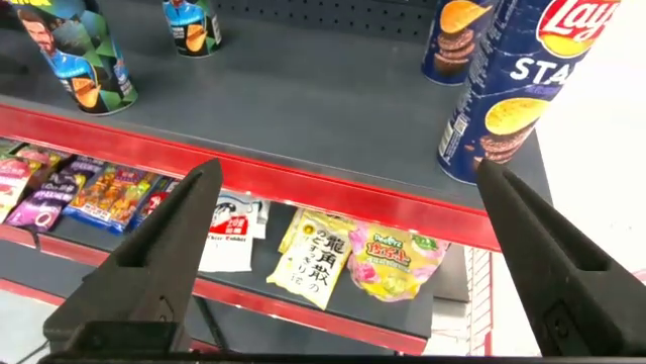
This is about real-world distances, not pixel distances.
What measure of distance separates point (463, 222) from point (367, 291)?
413mm

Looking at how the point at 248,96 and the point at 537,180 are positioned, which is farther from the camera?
the point at 248,96

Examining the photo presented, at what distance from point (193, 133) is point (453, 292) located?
1.065 meters

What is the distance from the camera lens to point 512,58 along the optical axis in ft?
0.732

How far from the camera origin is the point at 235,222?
724mm

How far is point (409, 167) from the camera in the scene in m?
0.330

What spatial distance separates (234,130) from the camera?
1.189 ft

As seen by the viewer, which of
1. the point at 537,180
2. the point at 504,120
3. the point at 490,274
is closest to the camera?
the point at 504,120

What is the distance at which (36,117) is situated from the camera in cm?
37.7

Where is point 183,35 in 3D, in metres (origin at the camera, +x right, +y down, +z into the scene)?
(-0.182, -0.192, 0.436)

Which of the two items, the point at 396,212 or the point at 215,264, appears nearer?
the point at 396,212

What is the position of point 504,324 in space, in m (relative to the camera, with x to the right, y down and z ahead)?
(0.239, 0.186, 0.434)

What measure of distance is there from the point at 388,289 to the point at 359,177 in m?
0.392

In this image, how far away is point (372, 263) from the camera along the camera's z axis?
0.620 m

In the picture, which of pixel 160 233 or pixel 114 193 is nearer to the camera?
pixel 160 233

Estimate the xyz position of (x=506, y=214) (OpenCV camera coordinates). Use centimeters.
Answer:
(5.8, 1.0, 10.3)

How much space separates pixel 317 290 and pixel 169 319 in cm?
61.1

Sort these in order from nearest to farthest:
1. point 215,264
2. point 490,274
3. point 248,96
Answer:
point 248,96, point 490,274, point 215,264

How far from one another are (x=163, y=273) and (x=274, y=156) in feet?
0.867

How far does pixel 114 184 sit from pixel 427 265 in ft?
2.374

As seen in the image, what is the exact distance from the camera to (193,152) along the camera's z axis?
0.346m

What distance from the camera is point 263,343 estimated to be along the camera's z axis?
0.985 metres

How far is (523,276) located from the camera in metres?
0.094
